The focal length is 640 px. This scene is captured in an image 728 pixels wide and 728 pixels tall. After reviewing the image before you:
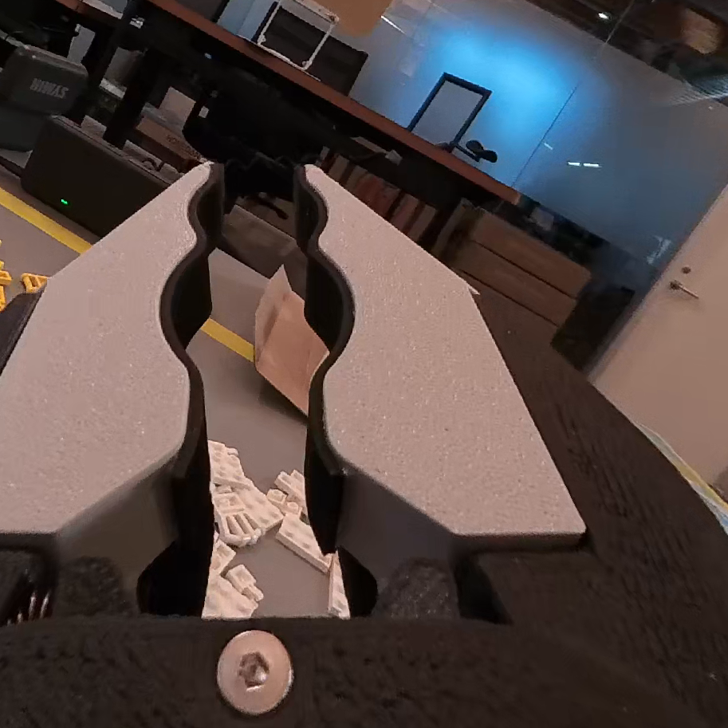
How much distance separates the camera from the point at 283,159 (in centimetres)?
239.4

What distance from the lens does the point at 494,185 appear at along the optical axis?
63.49 inches

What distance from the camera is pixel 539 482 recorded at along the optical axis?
0.252ft

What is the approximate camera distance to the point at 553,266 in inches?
153.82

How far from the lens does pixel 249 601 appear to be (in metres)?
0.234

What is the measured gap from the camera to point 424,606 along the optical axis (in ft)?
0.213

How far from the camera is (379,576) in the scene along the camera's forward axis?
0.272ft

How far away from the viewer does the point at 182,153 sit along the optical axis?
10.739ft

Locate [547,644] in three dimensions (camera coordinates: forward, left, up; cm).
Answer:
(6.1, -1.4, -2.1)

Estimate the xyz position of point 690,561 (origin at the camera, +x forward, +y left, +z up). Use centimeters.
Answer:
(7.2, -3.0, -1.7)

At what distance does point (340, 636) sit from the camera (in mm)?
59
